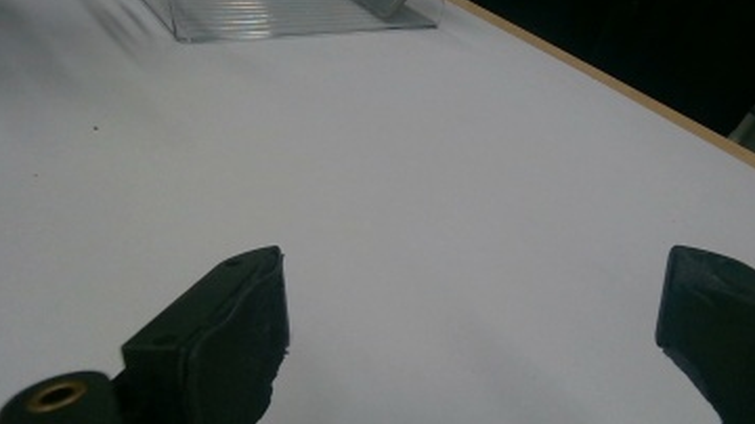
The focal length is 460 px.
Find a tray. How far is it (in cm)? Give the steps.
Location: (279, 13)
Edges: (156, 15), (441, 15)
Span in pixels = 441 − 156 = 285 px
True span ≈ 25.1 cm
Depth = focal length × true span ÷ span in pixels = 460 × 25.1 ÷ 285 = 40.5 cm
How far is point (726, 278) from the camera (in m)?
0.080
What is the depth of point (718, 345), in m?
0.080
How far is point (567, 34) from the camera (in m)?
1.452
